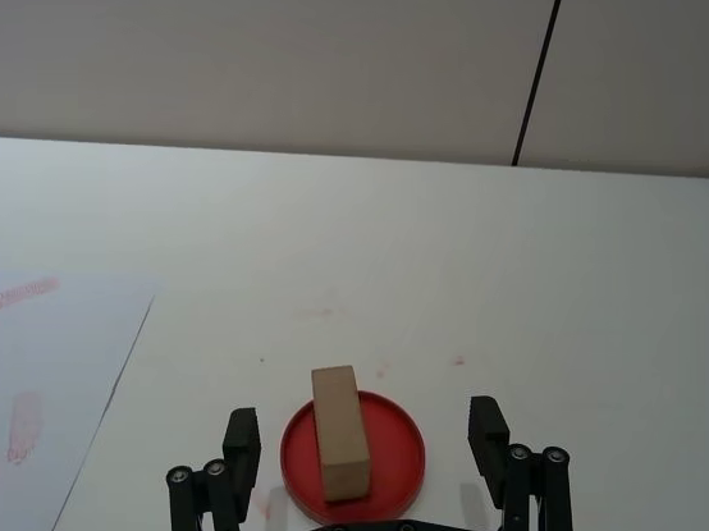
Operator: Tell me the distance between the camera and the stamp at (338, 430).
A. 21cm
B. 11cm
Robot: A
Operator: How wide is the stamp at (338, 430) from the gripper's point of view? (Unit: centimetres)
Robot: 2cm
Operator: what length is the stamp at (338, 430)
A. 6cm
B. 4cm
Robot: A
